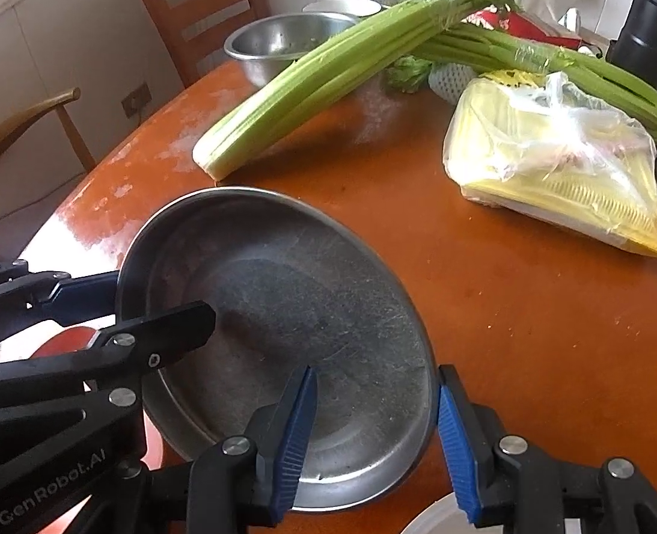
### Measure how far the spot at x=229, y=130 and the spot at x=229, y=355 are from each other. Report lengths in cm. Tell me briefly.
Looks like 20.4 cm.

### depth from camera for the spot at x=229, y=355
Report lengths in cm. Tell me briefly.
About 14.8 cm from the camera.

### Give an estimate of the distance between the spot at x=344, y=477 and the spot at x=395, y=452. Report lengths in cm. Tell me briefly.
It comes to 2.9 cm.

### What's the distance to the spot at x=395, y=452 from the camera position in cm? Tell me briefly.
That's 11.7 cm.

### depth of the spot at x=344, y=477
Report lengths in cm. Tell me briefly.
It's 13.0 cm away.

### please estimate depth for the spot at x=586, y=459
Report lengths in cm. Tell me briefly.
Close to 16.4 cm.

